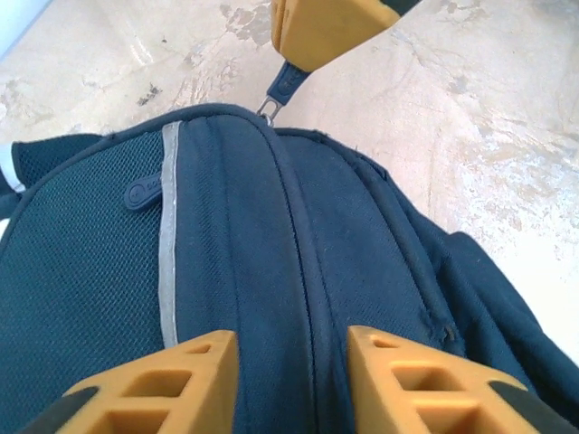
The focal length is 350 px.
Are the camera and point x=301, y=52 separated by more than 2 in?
yes
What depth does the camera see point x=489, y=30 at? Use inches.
13.1 in
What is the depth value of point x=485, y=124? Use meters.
0.279 m
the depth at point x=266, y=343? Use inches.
4.3 in
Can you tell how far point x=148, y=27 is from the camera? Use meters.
0.459 m
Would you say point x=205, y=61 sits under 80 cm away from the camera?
yes
